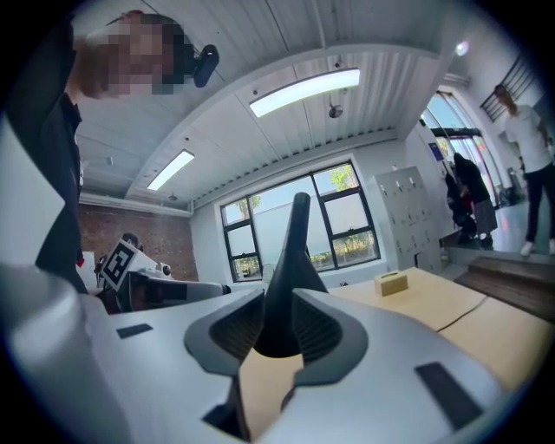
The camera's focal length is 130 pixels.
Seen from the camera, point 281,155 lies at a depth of two hundred forty-nine centimetres.
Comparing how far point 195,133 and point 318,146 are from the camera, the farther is point 318,146.
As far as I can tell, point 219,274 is three hundred fifteen centimetres from the camera.
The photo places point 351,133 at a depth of two hundred eight centimetres.
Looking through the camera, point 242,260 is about three hundred twenty-nine centimetres away.
